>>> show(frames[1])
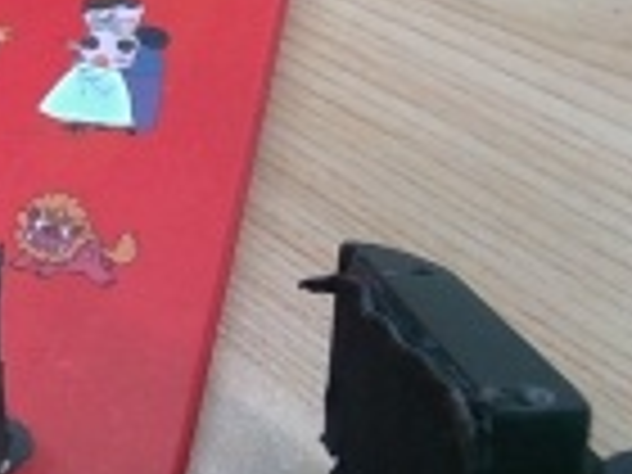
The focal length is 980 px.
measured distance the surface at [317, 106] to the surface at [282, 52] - 1.4 cm
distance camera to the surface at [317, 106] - 16.2 cm
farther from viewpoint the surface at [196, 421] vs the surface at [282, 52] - The surface at [282, 52]
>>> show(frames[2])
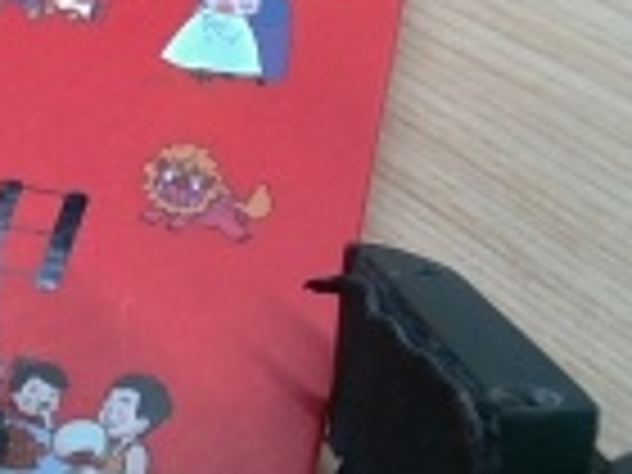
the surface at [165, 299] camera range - 11.7 cm
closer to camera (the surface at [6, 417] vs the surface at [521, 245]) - The surface at [6, 417]
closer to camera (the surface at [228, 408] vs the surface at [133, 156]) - The surface at [228, 408]
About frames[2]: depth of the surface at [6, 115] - 13.1 cm
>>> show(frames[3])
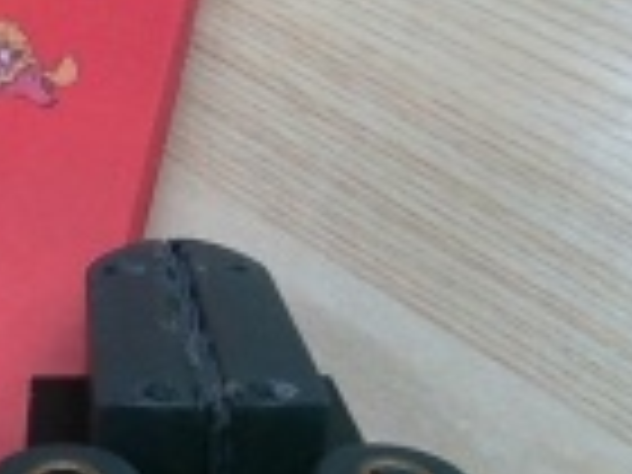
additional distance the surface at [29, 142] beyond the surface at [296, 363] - 3.8 cm
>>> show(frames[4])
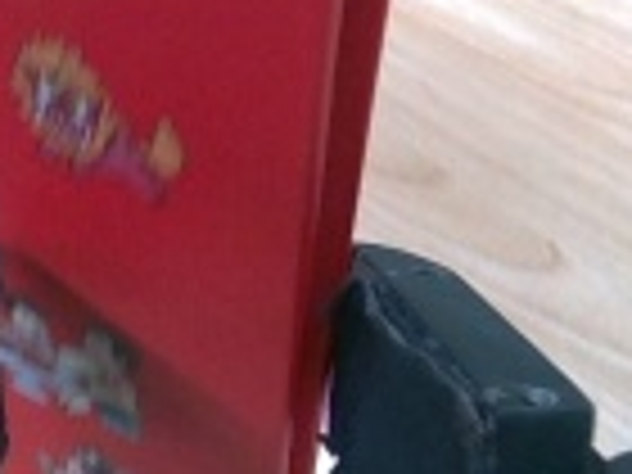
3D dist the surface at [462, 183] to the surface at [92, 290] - 21.3 cm
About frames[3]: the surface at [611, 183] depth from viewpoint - 13.7 cm
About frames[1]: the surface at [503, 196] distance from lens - 15.5 cm
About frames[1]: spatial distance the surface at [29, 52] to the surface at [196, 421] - 6.5 cm
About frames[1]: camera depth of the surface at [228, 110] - 14.5 cm
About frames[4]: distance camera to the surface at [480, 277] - 27.6 cm
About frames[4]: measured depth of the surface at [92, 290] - 9.5 cm
